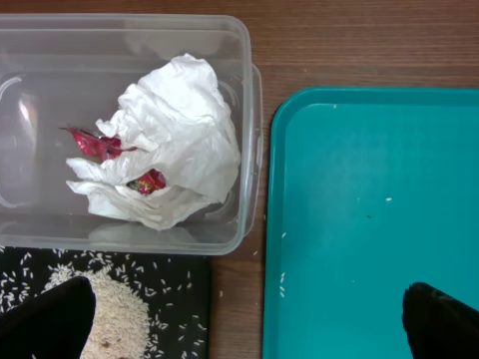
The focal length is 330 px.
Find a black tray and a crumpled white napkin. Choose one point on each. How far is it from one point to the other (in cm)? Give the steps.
Black tray: pixel (180, 274), depth ≈ 34.7 cm
Crumpled white napkin: pixel (180, 140), depth ≈ 32.0 cm
Offset in the image plane ≈ 14.1 cm
Depth offset = 34.7 − 32.0 = 2.7 cm
Total distance = √(offset in the image plane² + depth offset²) = √(14.1² + 2.7²) = 14.4 cm
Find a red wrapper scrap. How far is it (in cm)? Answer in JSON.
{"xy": [94, 145], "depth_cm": 31.6}
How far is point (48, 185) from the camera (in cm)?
36.0
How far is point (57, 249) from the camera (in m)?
0.35
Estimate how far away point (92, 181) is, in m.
0.30
